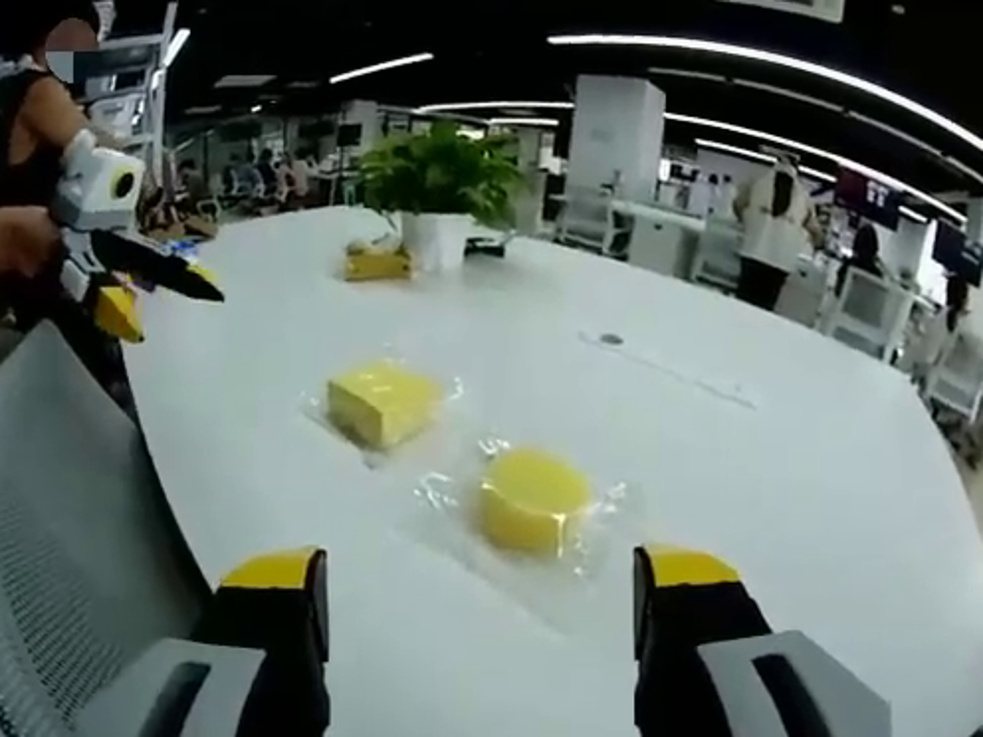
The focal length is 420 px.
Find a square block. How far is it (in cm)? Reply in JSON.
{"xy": [381, 401], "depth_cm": 36.4}
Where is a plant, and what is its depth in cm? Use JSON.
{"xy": [442, 179], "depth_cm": 73.4}
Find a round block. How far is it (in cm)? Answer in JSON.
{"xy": [534, 500], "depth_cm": 27.4}
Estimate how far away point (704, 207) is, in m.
4.600
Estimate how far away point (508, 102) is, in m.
4.934
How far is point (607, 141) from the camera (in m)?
4.761
